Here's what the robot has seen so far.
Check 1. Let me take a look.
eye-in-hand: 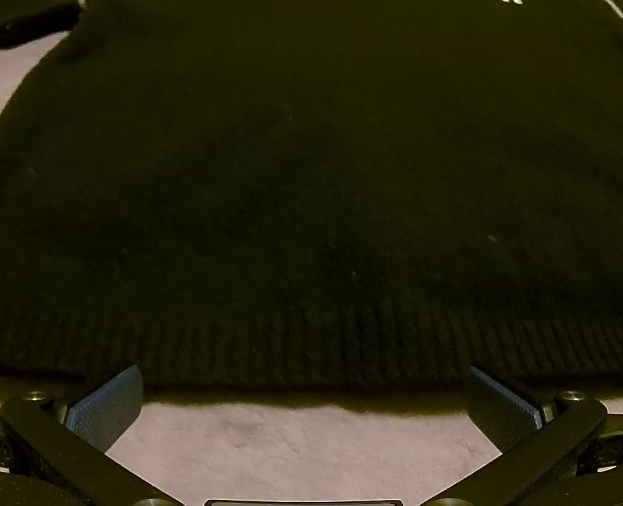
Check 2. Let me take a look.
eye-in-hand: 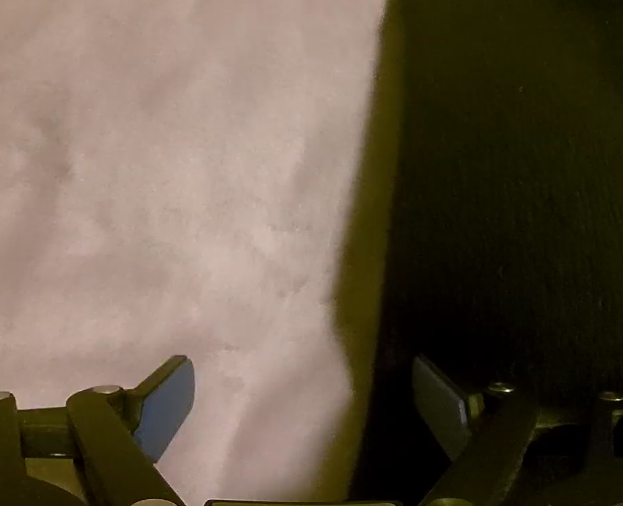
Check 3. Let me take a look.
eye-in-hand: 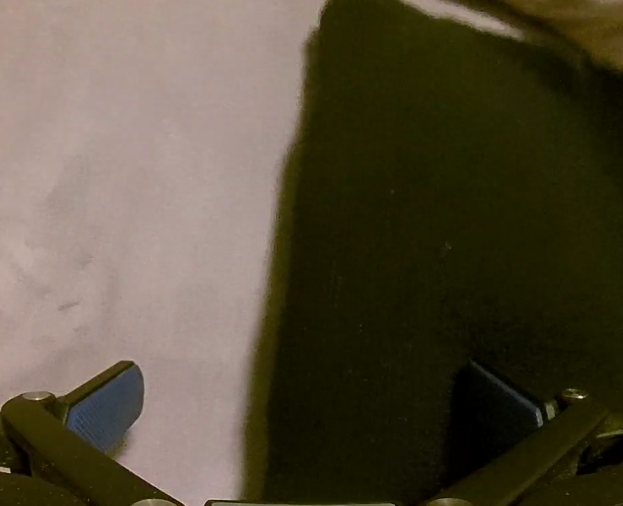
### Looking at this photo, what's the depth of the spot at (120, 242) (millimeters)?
I'd say 203 mm.

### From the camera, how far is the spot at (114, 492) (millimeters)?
The camera is 65 mm from the spot at (114, 492).

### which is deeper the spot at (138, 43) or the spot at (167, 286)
Looks like the spot at (138, 43).

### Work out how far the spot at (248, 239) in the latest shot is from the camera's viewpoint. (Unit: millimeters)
Maybe 223 mm.

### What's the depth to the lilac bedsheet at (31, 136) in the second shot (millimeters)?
About 182 mm.

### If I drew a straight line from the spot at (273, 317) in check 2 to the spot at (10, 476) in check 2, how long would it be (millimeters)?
Roughly 127 mm.

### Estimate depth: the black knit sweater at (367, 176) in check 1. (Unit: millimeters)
Approximately 263 mm.

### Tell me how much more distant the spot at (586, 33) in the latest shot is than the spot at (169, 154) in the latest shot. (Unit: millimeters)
Roughly 187 mm farther from the camera.

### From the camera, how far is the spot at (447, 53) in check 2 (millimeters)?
198 mm from the camera.

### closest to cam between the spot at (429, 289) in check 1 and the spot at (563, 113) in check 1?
Looks like the spot at (429, 289) in check 1.

